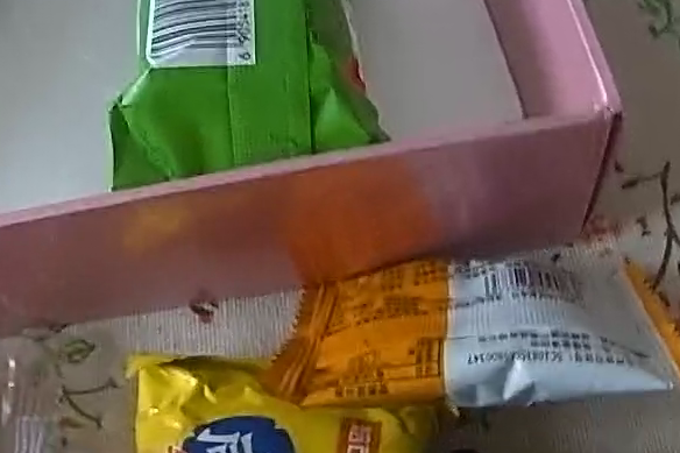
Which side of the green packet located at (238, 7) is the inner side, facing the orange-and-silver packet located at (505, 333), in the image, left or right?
right
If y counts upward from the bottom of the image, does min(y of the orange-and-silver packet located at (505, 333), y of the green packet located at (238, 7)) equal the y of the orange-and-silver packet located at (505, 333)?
yes
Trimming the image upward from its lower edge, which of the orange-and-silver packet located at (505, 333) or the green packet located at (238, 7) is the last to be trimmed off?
the green packet
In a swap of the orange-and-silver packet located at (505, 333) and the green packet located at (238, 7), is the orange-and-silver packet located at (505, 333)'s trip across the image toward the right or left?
left
